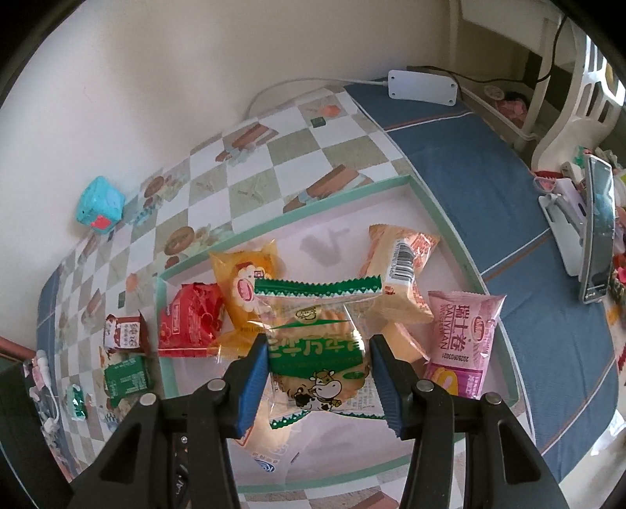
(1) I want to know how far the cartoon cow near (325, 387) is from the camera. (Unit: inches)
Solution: About 4.0 in.
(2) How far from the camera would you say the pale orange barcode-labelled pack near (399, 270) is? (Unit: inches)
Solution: About 5.9 in.
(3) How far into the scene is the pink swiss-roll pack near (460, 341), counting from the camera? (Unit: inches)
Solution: About 5.5 in.
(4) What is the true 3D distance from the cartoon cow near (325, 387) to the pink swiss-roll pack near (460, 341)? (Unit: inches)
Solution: About 4.0 in.
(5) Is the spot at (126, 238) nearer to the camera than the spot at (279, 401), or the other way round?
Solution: The spot at (279, 401).
